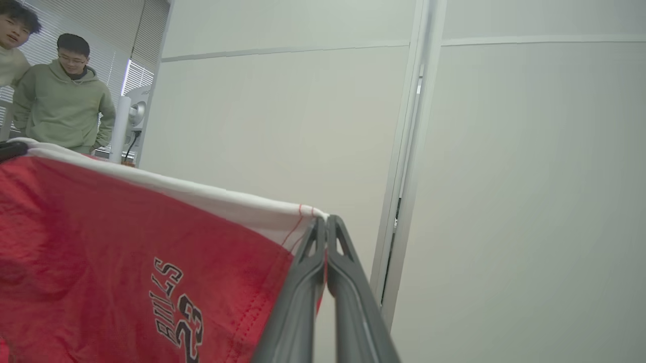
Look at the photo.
The spot at (292, 185) lies at roughly 30 inches from the camera.
From the look of it, the spot at (458, 22) is 25 inches from the camera.
Looking through the camera, the spot at (581, 266) is about 20 inches away.
In camera coordinates, the spot at (492, 171) has a depth of 23 inches.
The spot at (446, 318) has a depth from the camera of 23 inches.
Along the camera's viewing axis, the spot at (461, 348) is 22 inches out.
Going straight from the spot at (581, 266) to the spot at (492, 171) covers 11 inches.
